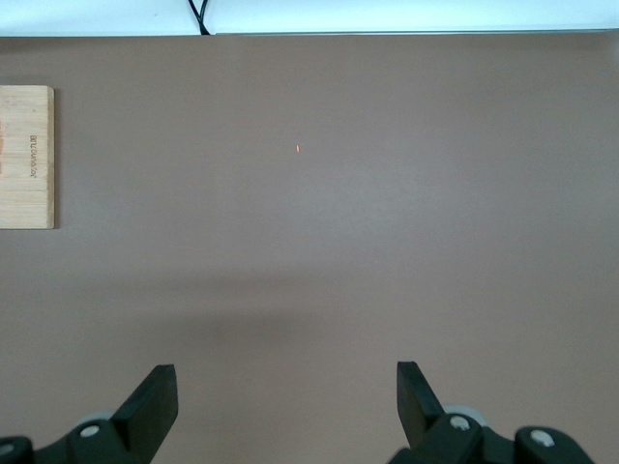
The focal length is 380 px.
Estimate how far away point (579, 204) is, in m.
0.623
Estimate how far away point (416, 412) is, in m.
0.121
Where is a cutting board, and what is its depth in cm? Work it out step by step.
Position in the image: (26, 105)
Opposite edges: (27, 86), (27, 228)
Span in pixels = 228 - 86 = 142 px
Physical span: about 23.6 cm
Distance from the camera = focal length * physical span / span in pixels = 380 * 23.6 / 142 = 63.2 cm
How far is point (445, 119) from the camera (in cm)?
62.4
